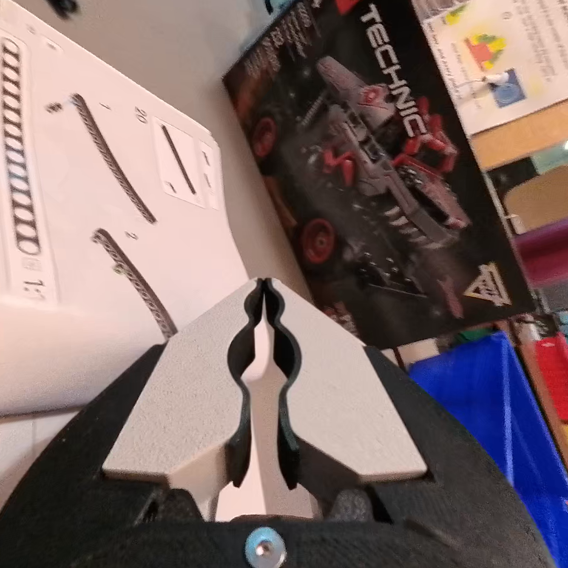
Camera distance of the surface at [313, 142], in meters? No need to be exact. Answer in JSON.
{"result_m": 0.27}
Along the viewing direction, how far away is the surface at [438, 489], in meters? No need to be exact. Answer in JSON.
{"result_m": 0.06}
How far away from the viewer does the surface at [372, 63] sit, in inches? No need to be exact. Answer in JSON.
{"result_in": 10}
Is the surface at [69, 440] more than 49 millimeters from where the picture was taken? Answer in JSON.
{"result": true}
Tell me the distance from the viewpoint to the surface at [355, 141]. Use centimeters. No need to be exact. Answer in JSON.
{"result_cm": 25}
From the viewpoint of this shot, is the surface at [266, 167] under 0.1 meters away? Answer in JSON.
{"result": false}
